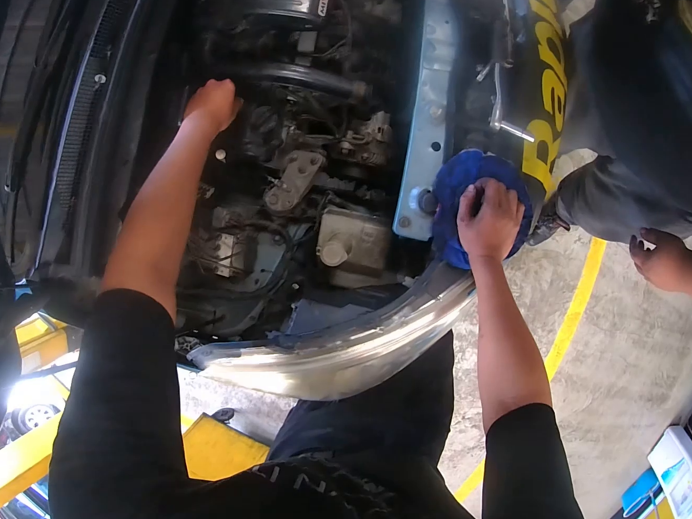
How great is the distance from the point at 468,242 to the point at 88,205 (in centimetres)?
60.8

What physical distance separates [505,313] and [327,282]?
0.434 metres

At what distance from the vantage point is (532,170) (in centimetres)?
46.0

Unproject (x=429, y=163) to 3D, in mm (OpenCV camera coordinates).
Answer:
(136, -148, 487)

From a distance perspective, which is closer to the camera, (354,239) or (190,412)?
(354,239)

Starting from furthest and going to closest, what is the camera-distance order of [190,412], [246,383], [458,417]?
[190,412]
[458,417]
[246,383]

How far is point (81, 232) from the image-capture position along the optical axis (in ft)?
1.328

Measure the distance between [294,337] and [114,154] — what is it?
0.438 m

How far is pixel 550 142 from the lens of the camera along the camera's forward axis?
449mm

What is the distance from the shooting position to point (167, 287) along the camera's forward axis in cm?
27.3

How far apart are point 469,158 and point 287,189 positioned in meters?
0.351

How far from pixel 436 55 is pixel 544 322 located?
4.048 ft

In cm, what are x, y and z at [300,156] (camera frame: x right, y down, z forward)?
(-8.6, -20.4, 61.8)

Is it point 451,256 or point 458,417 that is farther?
point 458,417

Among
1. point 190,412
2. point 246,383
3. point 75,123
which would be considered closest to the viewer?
point 75,123

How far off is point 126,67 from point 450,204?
1.824 feet

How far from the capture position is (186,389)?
1.641 meters

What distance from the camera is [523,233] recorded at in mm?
473

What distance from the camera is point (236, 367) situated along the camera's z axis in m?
0.506

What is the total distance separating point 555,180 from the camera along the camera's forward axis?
1033 millimetres

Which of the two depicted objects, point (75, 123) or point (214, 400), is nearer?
point (75, 123)

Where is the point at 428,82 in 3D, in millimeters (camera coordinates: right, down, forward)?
(148, -283, 465)

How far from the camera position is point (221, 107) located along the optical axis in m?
0.403
